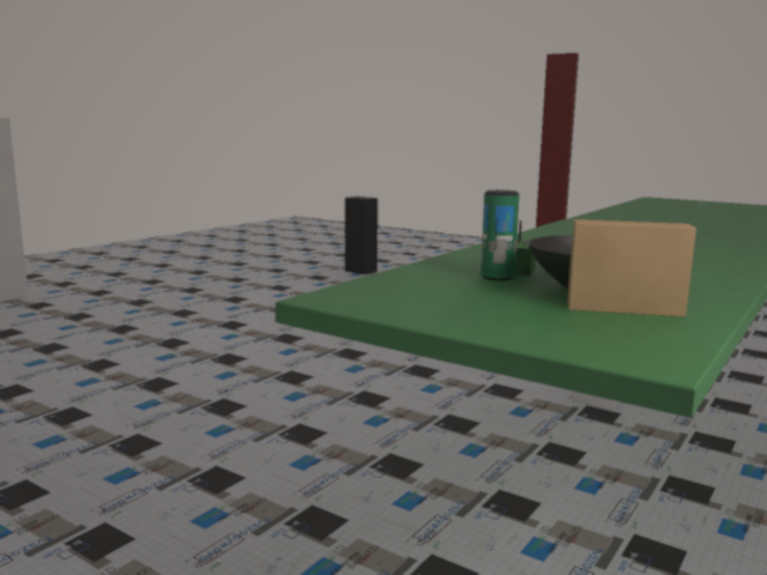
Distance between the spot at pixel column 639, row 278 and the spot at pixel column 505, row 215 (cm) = 23.3
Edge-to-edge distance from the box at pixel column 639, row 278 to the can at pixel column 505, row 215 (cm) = 14.1
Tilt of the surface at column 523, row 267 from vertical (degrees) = 0
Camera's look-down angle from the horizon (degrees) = 13
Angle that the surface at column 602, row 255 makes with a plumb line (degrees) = 0
